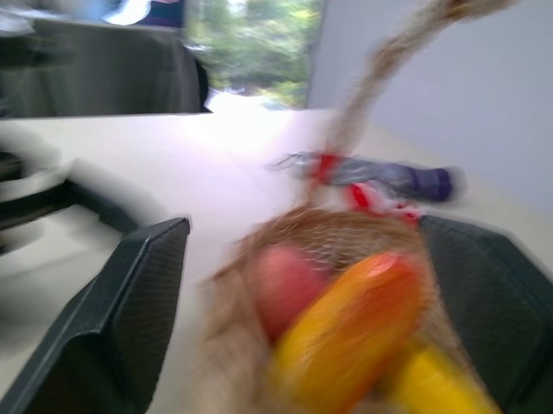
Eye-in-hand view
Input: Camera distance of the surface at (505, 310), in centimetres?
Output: Estimated at 6.5 centimetres.
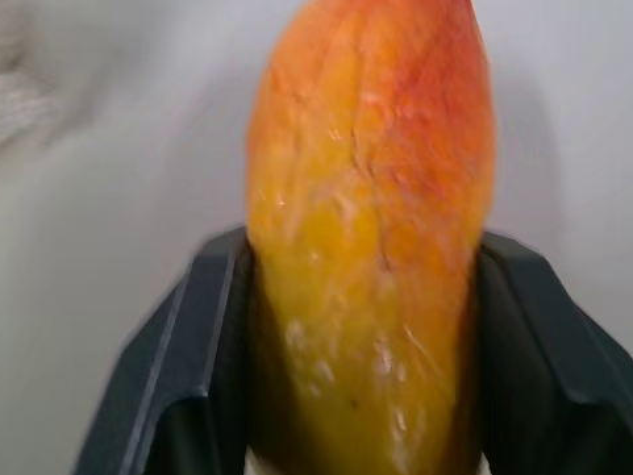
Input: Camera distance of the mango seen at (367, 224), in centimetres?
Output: Estimated at 6.7 centimetres.
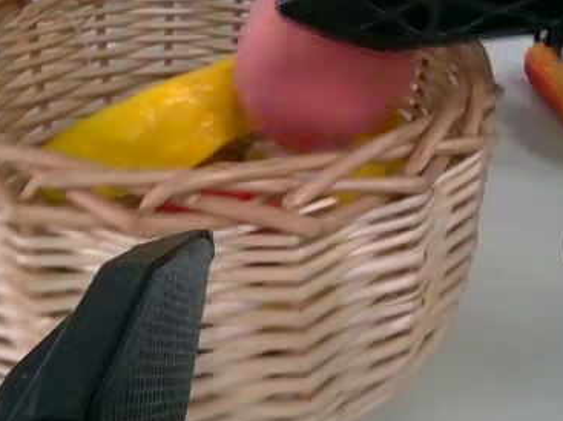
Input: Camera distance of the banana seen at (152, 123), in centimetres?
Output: Estimated at 22.2 centimetres.
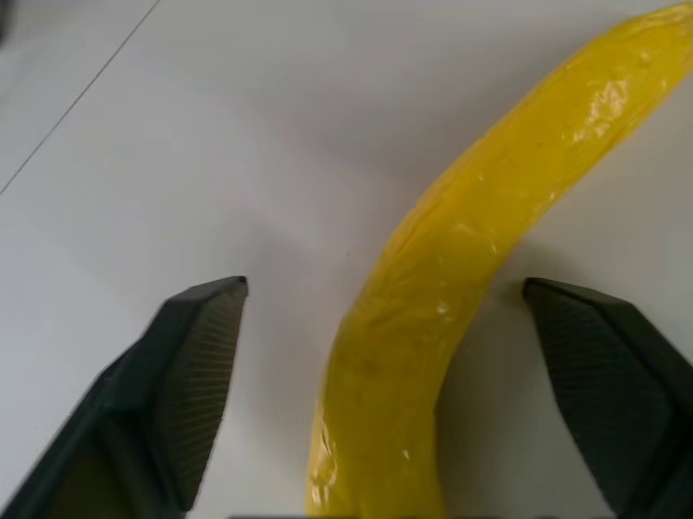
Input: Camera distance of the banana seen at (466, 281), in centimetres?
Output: Estimated at 8.4 centimetres.
